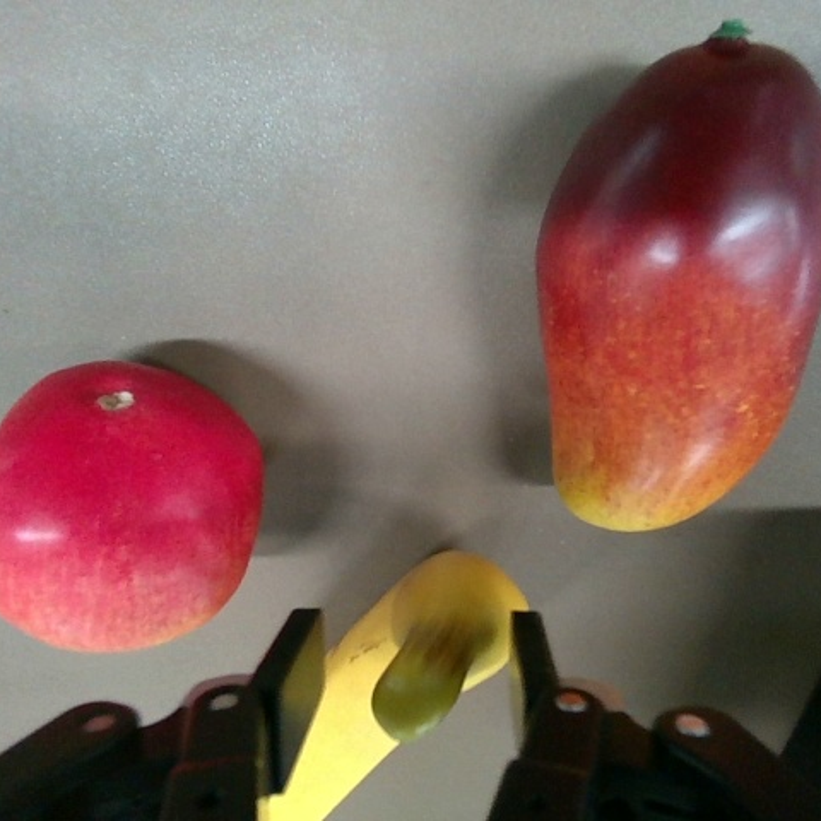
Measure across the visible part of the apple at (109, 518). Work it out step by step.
Actual span ≈ 7.5 cm
Edges: (67, 647), (159, 370)
Span in pixels = √((159 − 67)² + (647 − 370)²) = 292 px
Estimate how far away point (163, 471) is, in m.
0.161
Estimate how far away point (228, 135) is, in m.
0.182
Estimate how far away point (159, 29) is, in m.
0.172
